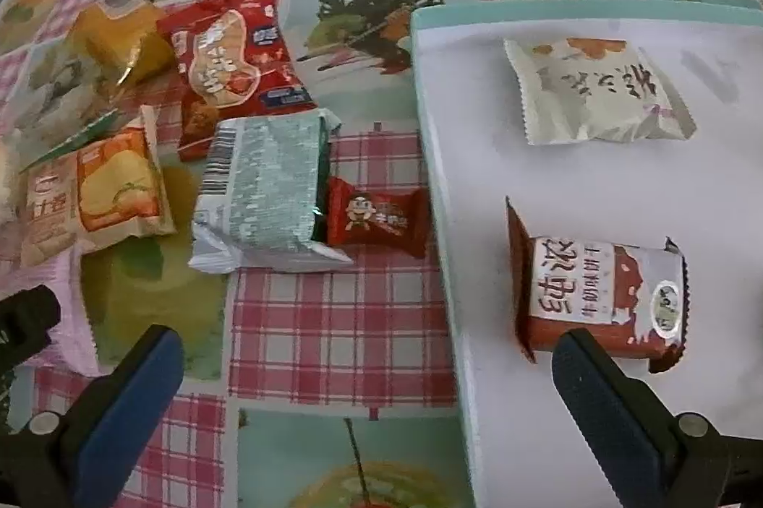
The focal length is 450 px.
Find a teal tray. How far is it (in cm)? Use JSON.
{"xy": [646, 15], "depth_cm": 19.5}
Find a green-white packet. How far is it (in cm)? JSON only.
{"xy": [270, 196], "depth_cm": 17.0}
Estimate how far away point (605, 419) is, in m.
0.075
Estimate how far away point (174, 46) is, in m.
0.195
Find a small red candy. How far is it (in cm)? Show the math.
Pixel: (375, 221)
Opposite edges: (374, 246), (381, 188)
Size in pixels = sqrt((381 - 374)^2 + (246 - 188)^2) = 58 px
Physical size ≈ 2.3 cm
Depth = focal length * physical size / size in pixels = 450 * 2.3 / 58 = 17.8 cm
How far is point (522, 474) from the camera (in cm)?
13.5
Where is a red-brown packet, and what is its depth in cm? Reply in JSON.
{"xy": [603, 290], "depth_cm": 13.6}
